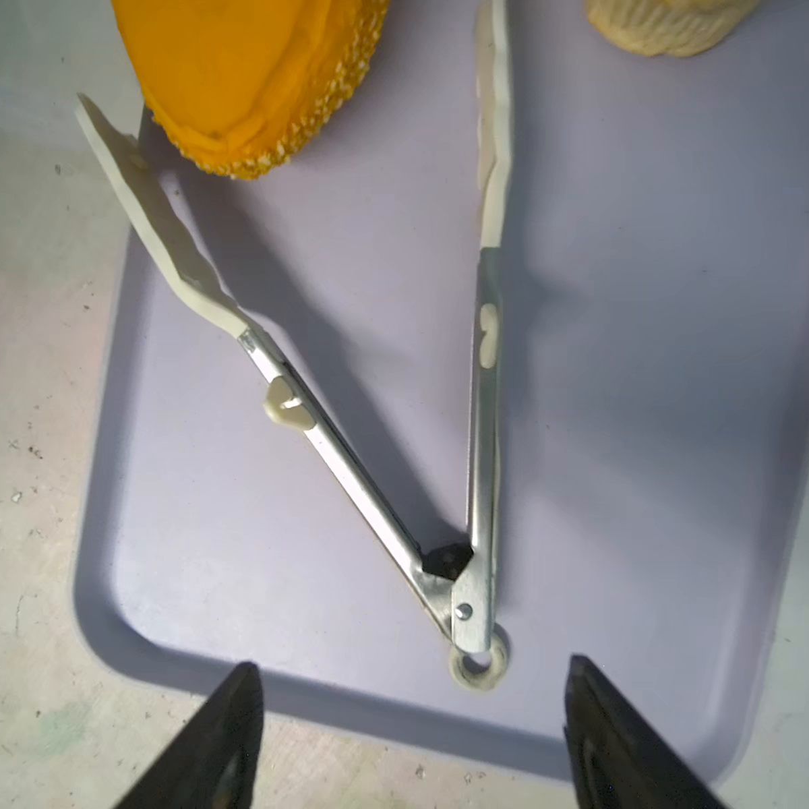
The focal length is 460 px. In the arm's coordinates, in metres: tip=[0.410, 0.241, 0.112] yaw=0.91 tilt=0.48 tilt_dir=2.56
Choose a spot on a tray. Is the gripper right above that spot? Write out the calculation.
Tray: at (693, 166)
Going straight down, the gripper lands at: (409, 563)
Offset right in the image ≈ 0.112 m
Offset up in the image ≈ 0.145 m
Image right, in the arm's axes = (cos(yaw), sin(yaw)) = (cos(0.91), sin(0.91)) = (0.614, 0.790)
Image up, in the arm's axes = (-sin(yaw), cos(yaw)) = (-0.790, 0.614)
Move = offset right × image right + offset up × image up = 0.112 × (0.614, 0.790) + 0.145 × (-0.790, 0.614) = (-0.046, 0.178) m
New position = tip + move = (0.410, 0.241) + (-0.046, 0.178) = (0.364, 0.419) m
Length of the move = √((-0.046)² + 0.178²) = 0.184 m
Lined up (within 0.02 m)? 0.184 ≥ 0.02, so no
